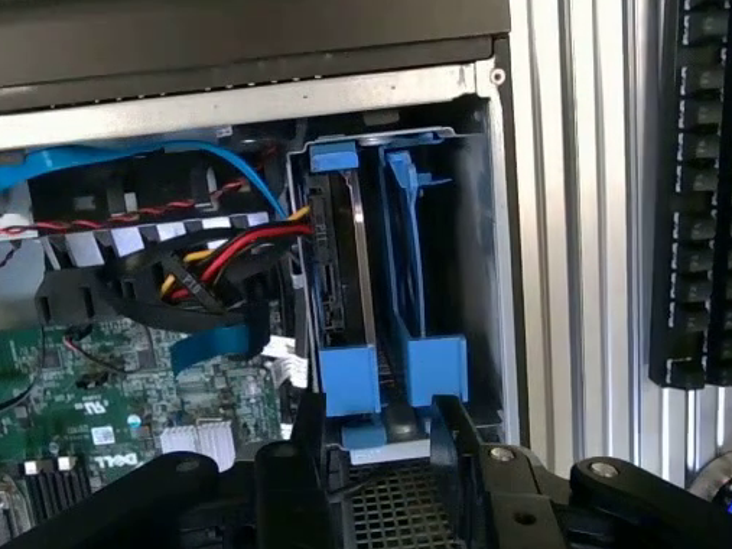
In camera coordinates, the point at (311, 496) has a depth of 0.089 m.
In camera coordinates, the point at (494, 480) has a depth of 0.100 m.
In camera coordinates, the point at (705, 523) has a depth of 0.089 m.
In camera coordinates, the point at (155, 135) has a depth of 0.180 m.
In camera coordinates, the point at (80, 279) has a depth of 0.259 m.
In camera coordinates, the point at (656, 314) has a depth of 0.382 m.
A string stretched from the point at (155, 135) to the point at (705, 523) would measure 0.172 m.
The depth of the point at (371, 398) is 0.216 m.
